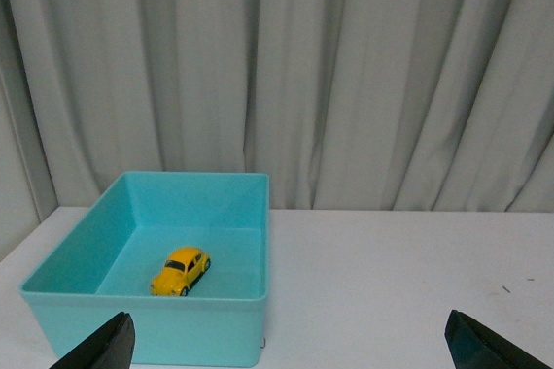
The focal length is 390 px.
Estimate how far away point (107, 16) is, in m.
0.527
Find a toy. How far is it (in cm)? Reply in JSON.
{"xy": [188, 262], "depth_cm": 48.5}
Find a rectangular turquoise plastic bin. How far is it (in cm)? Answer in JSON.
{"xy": [151, 214], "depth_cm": 64.1}
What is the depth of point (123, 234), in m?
0.606
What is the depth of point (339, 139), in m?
0.617
